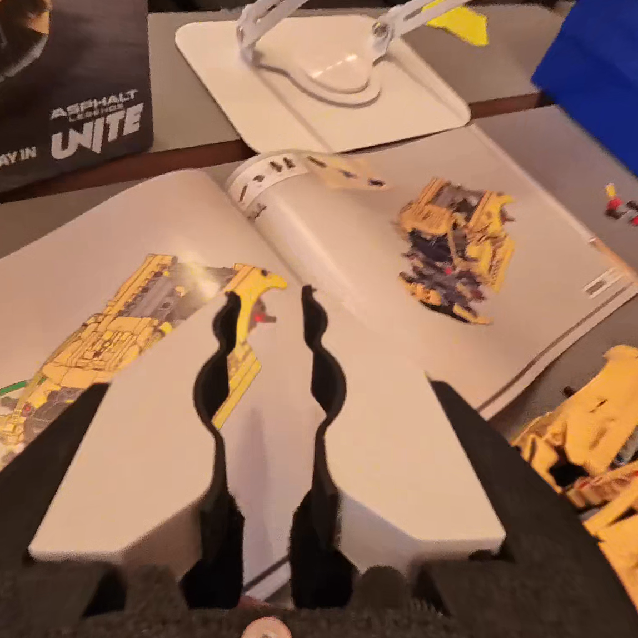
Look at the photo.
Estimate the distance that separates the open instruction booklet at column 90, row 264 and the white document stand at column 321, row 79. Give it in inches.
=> They're about 10.0 inches apart.
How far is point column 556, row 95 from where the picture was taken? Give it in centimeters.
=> Roughly 48.5 centimeters from the viewpoint.
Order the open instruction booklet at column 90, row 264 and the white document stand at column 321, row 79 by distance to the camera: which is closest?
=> The open instruction booklet, I think.
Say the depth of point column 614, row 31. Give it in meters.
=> 0.426 meters.
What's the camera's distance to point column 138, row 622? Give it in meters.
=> 0.048 meters.
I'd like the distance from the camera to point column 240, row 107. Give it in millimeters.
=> Point column 240, row 107 sits about 330 millimeters away.
